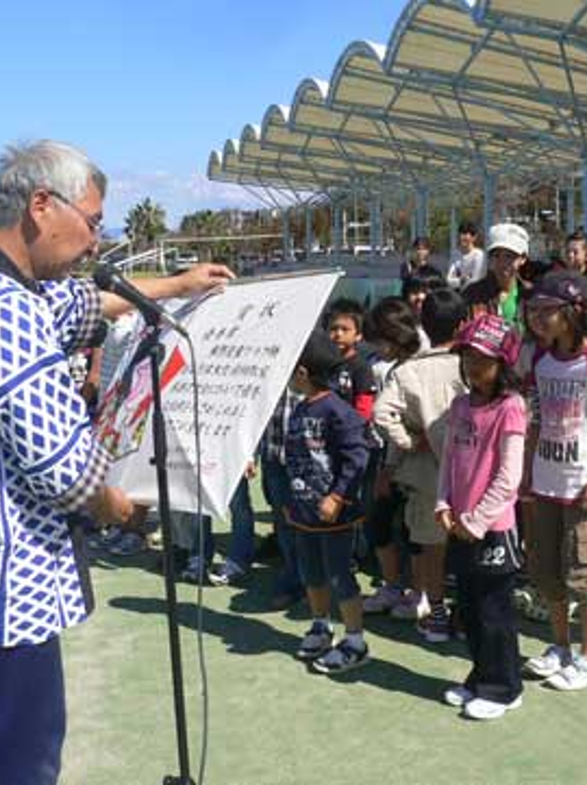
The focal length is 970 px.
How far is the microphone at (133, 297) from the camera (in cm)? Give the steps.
Edge pixels: (94, 269), (161, 320)
Physical size across the line of sight: about 22.0 cm
Size in pixels = sqrt((161 - 94)^2 + (320 - 269)^2) = 84 px
Distance = focal length * physical size / size in pixels = 970 * 22.0 / 84 = 254.0 cm
